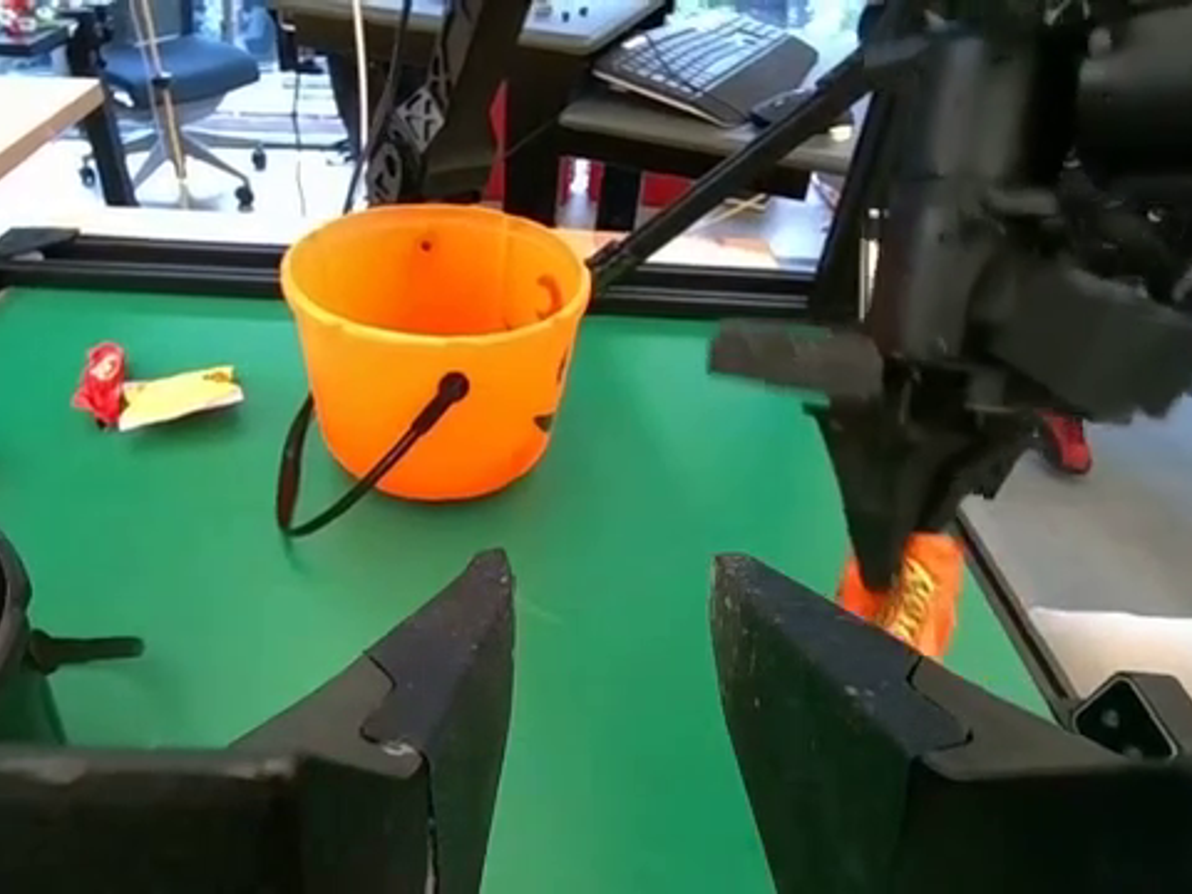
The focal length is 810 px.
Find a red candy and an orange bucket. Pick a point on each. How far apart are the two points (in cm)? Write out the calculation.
Red candy: pixel (100, 386), depth ≈ 55.2 cm
Orange bucket: pixel (438, 289), depth ≈ 56.3 cm
Gap in the image plane ≈ 24.2 cm
Depth gap = 56.3 − 55.2 = 1.1 cm
Straight-line distance = √(gap in the image plane² + depth gap²) = √(24.2² + 1.1²) = 24.2 cm
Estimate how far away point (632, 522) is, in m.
0.504
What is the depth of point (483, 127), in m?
0.590
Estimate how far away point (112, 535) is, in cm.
47.0
